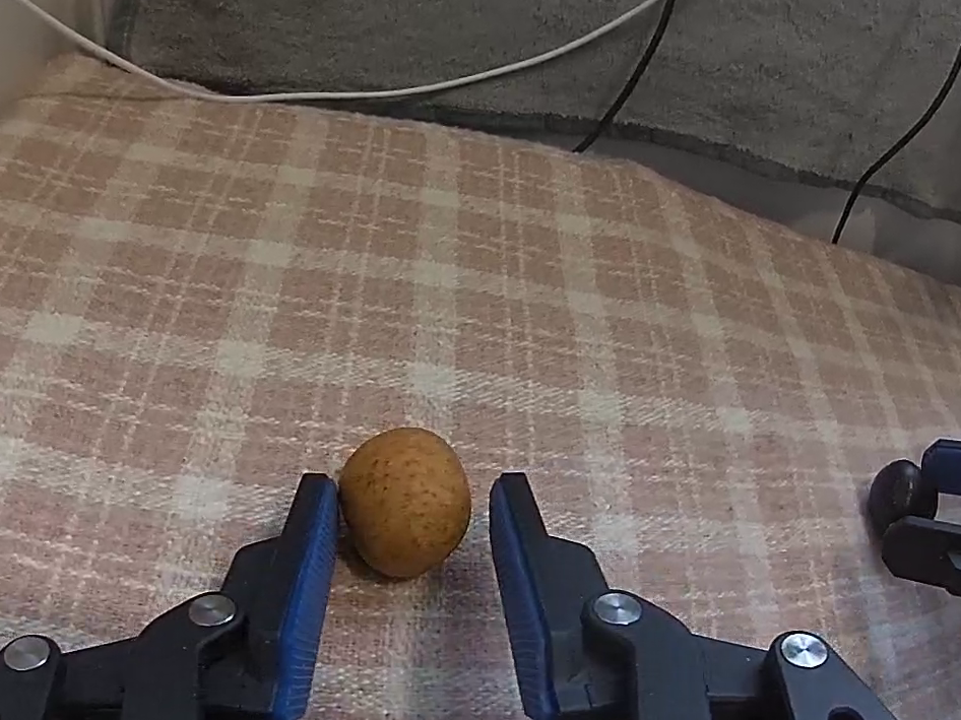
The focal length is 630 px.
Prompt: For a 1 centimeter opening, is the small tan fruit narrow enough? (yes/no)
Response: no

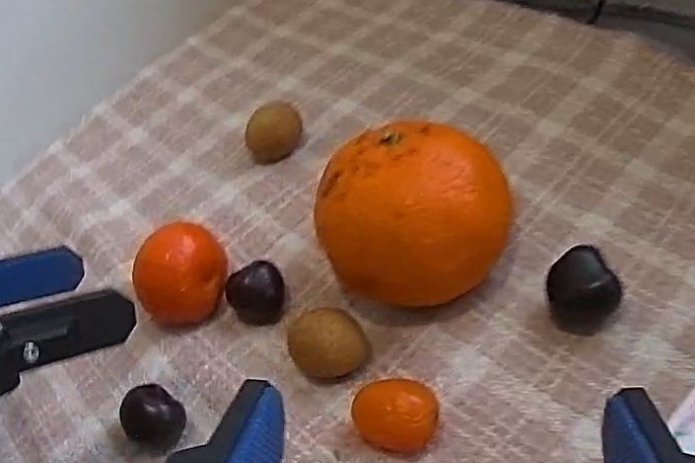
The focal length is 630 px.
Prompt: For a 4 centimeters opening, is the orange located at (413,203) narrow enough? (yes/no)
Response: no

